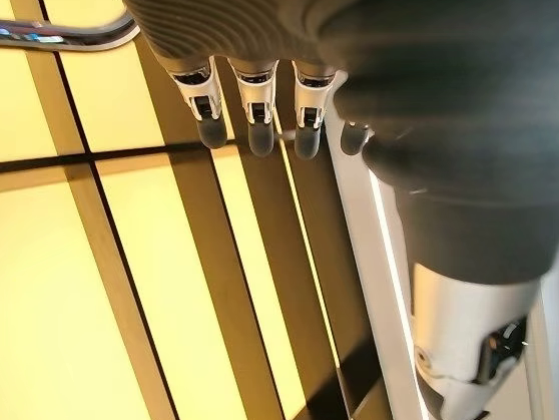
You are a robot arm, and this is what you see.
What's the depth to the point at x=495, y=272?
A) 3.2 cm
B) 6.5 cm
Answer:
B
Find out if the point at x=449, y=224 is farther than 4 cm from the camera
A) Yes
B) No
Answer:
A
Give me the depth of the point at x=345, y=91.
A) 6.2 cm
B) 2.7 cm
C) 4.1 cm
Answer:
A
Estimate how far the point at x=21, y=194 lies from the point at x=449, y=224 in the physical scene.
A) 19.9 cm
B) 36.2 cm
C) 10.9 cm
D) 65.9 cm
Answer:
B
